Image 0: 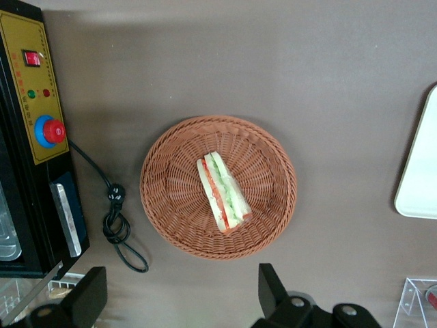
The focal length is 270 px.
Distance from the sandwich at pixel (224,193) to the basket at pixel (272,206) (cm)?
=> 12.6
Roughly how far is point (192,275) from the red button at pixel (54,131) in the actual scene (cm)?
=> 42.5
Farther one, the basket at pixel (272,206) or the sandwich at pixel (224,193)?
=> basket
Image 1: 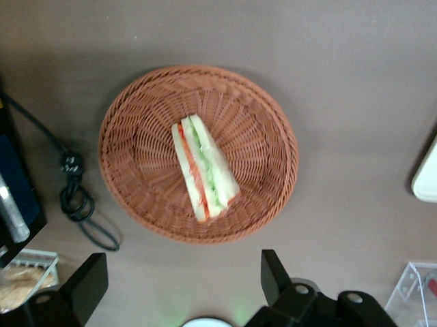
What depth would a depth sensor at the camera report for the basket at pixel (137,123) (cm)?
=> 40.9
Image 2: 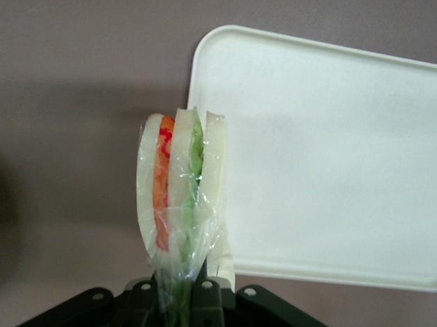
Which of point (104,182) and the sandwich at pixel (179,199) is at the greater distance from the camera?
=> point (104,182)
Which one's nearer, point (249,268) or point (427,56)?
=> point (427,56)
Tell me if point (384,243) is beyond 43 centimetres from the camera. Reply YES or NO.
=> NO
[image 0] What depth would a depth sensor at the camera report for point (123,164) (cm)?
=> 55.0
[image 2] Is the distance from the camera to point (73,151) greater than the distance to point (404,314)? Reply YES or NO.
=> NO
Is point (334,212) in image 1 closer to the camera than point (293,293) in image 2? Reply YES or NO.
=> NO
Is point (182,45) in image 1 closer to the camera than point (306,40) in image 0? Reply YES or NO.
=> YES
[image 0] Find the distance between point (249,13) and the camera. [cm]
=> 44.8
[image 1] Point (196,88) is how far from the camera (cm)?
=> 37.8
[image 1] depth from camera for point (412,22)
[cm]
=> 33.8
